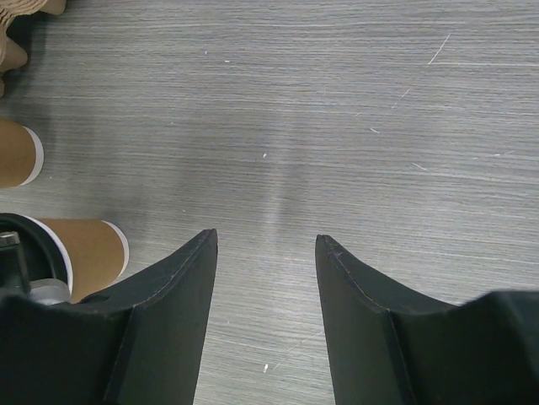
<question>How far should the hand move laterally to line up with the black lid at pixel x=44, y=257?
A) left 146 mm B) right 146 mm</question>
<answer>A</answer>
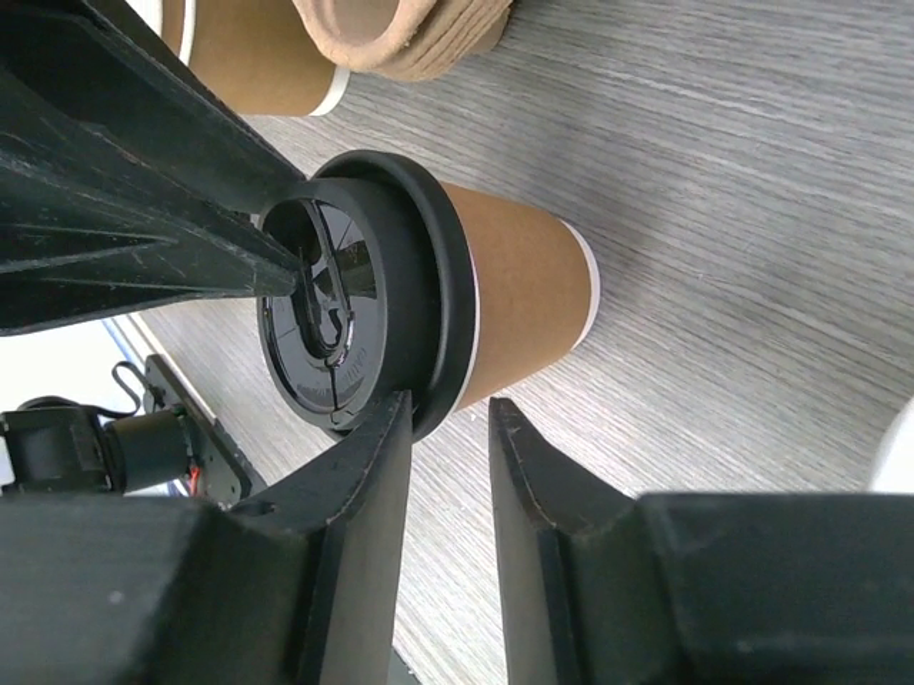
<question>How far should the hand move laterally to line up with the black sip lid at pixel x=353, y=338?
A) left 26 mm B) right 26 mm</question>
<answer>A</answer>
